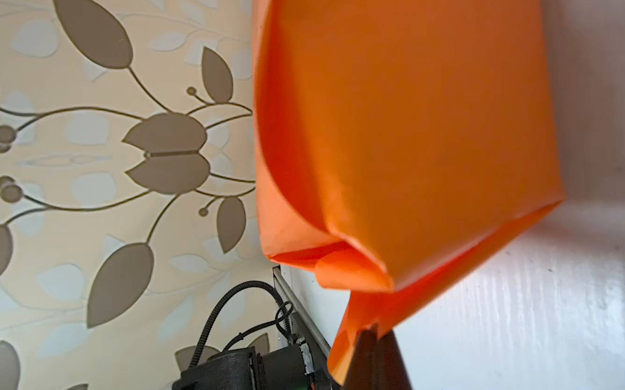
1. Length of the straight line joining pixel (x=20, y=355) and pixel (x=544, y=278)? I need it in m. Roughly is fine.
Approximately 0.81 meters.
2. Which of pixel (x=153, y=368) and pixel (x=372, y=329) is the camera farther from?
Pixel (x=153, y=368).
3. How far away does pixel (x=151, y=82) sit from the point where this was shot? I need it in m. Roughly is fine.
Approximately 0.68 meters.
4. Please report the distance between the lens and pixel (x=145, y=158). I need it in m. Roughly is fine.
Approximately 0.68 meters.
5. What's the depth of pixel (x=20, y=355) in this frame? I need it in m. Roughly is fine.
Approximately 0.66 meters.
6. Checking: how far is pixel (x=107, y=35) from my camera right now? I need it in m. Roughly is fine.
Approximately 0.66 meters.
7. Need depth of pixel (x=544, y=278) from the camera. I need it in m. Roughly is fine.
Approximately 0.10 meters.
